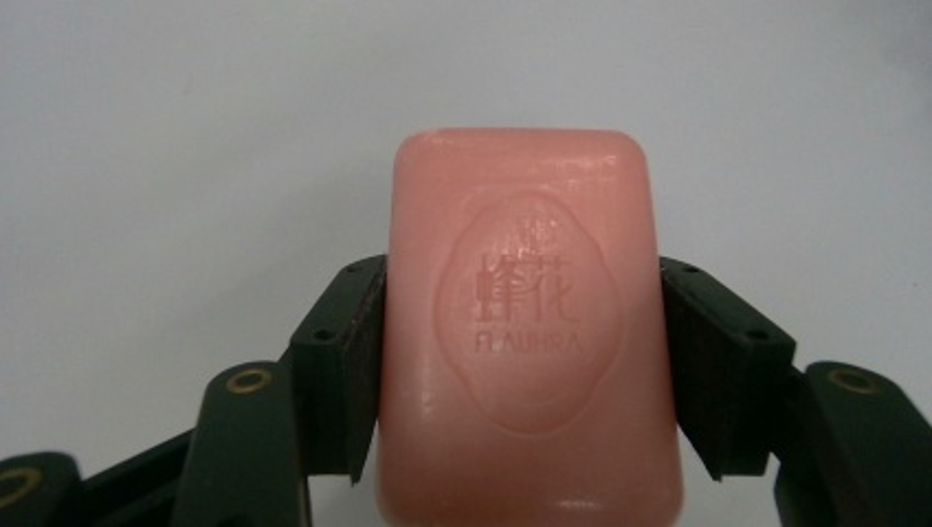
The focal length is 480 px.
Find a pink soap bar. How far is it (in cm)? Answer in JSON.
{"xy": [528, 422], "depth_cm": 7.7}
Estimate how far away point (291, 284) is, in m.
0.14
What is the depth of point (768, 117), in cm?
17.8
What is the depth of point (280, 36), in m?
0.18
